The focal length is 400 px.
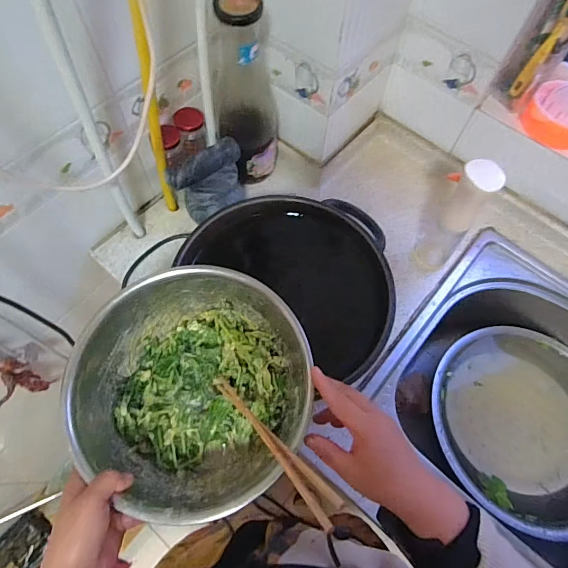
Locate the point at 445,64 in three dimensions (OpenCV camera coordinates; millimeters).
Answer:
(265, -360, 654)

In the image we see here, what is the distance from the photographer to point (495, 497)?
638 millimetres

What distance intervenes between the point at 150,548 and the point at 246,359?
94.0cm

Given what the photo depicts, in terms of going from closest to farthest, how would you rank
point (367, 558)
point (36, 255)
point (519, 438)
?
point (367, 558), point (36, 255), point (519, 438)

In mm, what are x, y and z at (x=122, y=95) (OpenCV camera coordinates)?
(-226, -265, 560)

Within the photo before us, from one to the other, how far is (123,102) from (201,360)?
38.6 centimetres

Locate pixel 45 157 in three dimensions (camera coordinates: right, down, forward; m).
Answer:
(-0.311, -0.165, 0.518)

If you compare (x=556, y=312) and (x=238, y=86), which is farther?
(x=556, y=312)

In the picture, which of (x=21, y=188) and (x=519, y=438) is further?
(x=519, y=438)

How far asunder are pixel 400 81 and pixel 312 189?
0.249m

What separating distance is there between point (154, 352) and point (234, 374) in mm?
106

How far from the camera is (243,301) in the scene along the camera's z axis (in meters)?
0.495

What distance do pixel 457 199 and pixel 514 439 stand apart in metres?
0.467

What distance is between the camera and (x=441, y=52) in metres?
0.646

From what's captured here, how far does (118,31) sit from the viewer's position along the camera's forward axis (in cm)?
51.1

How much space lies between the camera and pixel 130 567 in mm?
1083

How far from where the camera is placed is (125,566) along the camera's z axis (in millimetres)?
1121

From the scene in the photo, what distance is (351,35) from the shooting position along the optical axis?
1.750 ft

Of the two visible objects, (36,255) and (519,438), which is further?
(519,438)

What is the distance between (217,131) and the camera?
663 mm

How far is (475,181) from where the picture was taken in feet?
1.701

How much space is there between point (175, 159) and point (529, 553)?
770mm

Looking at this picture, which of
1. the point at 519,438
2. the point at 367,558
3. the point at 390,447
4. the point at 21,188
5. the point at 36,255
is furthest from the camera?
the point at 519,438
